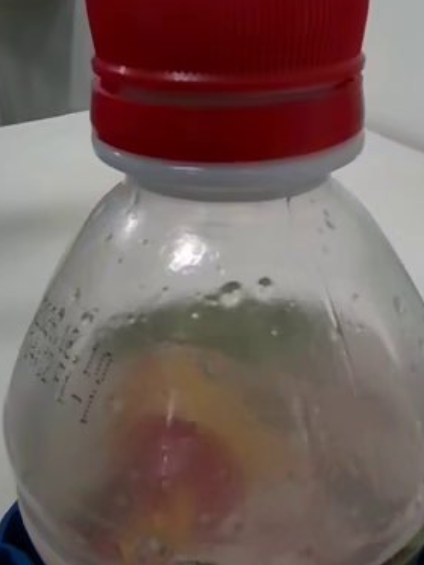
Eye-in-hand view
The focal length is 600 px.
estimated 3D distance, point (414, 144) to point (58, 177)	35.8 cm
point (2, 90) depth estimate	249.9 cm
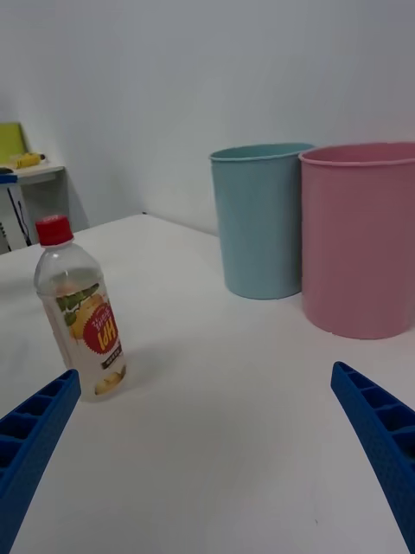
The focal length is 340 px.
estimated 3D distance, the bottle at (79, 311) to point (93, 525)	18.1 cm
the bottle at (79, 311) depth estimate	33.6 cm
